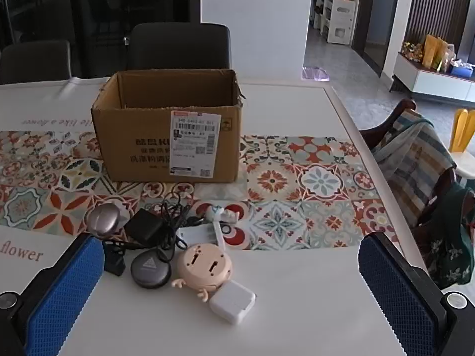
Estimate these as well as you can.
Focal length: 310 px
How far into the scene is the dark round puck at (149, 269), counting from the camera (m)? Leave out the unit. 0.361
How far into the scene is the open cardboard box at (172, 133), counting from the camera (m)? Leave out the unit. 0.459
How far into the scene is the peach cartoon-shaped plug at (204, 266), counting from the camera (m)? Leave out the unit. 0.363
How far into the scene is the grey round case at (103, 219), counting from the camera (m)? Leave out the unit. 0.422
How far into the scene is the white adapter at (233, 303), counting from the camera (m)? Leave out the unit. 0.329
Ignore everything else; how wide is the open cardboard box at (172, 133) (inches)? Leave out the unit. 8.9
